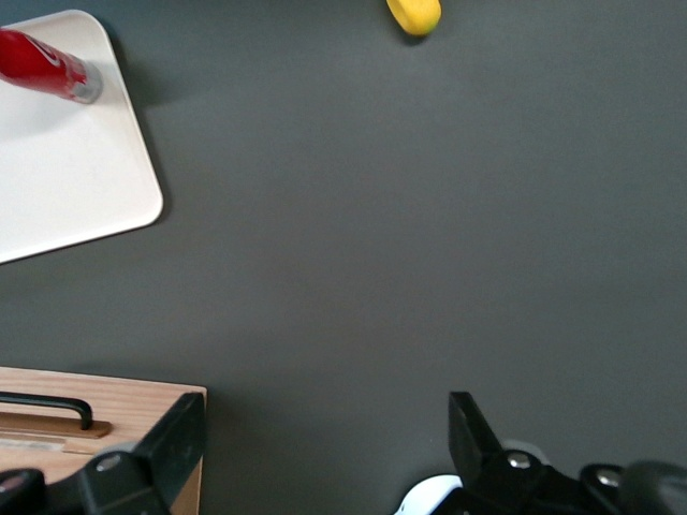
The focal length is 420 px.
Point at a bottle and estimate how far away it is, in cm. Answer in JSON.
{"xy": [32, 64], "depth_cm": 40.5}
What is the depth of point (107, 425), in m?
0.477
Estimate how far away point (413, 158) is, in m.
0.549
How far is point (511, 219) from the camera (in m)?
0.572
